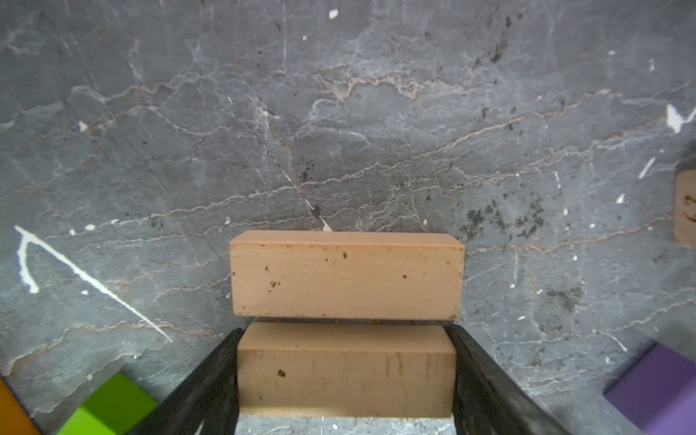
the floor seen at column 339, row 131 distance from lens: 0.086 m
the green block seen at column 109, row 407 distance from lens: 0.091 m
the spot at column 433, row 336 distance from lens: 0.086 m
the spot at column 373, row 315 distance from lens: 0.079 m
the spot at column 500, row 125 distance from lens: 0.085 m
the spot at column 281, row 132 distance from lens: 0.086 m
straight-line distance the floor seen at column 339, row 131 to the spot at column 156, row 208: 0.073 m
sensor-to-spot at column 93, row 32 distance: 0.082 m
